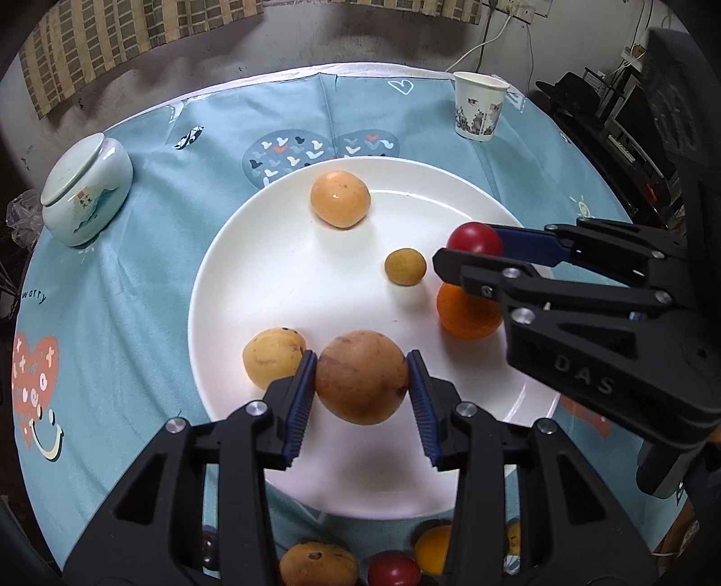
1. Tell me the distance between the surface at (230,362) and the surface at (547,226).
Close to 19.3 cm.
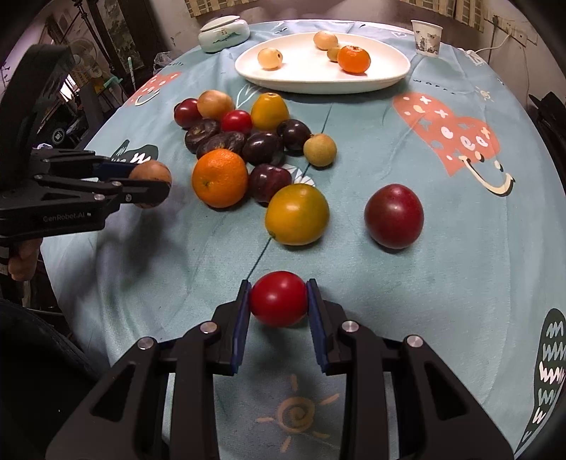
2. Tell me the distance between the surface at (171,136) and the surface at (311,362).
Close to 28.4 cm.
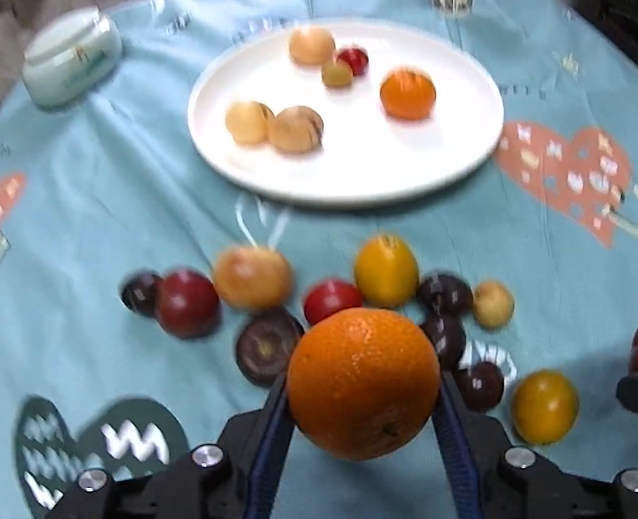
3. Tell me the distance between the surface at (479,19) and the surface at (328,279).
Close to 43.6 cm.
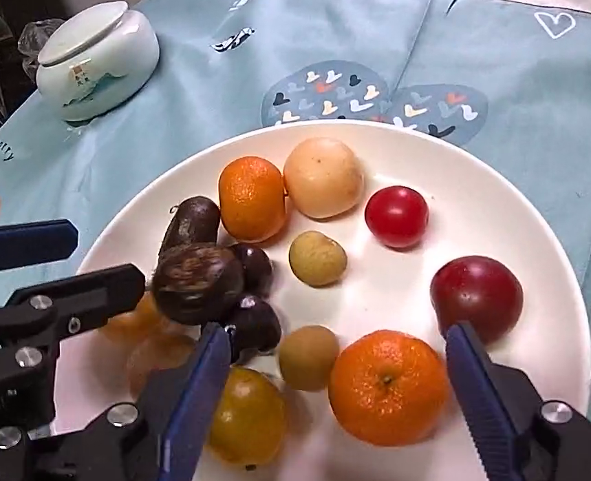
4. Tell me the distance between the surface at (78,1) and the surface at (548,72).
Close to 154.7 cm.
